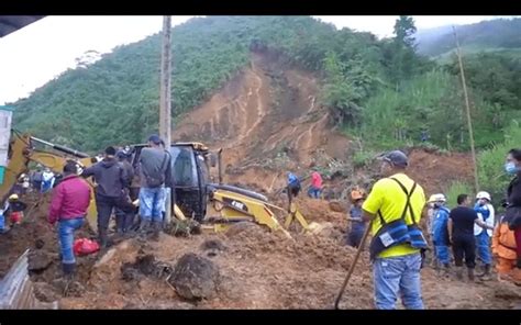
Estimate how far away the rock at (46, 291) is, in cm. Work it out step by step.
Endpoints: (34, 291), (56, 292)
Physical span ≈ 25.8 cm
Span in the image = √((56 − 34)² + (292 − 291)²) = 22 px
Focal length ≈ 600 px
Distance from the camera = focal length × physical span / span in the image = 600 × 25.8 / 22 = 703.6 cm
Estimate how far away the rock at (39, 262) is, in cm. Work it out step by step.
Endpoints: (28, 260), (53, 260)
Physical span ≈ 35.7 cm
Span in the image = 53 − 28 = 25 px
Distance from the camera = focal length × physical span / span in the image = 600 × 35.7 / 25 = 856.8 cm
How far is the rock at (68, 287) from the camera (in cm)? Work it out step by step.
Endpoints: (52, 283), (84, 287)
Physical span ≈ 39.4 cm
Span in the image = √((84 − 52)² + (287 − 283)²) = 32 px
Distance from the camera = focal length × physical span / span in the image = 600 × 39.4 / 32 = 738.8 cm
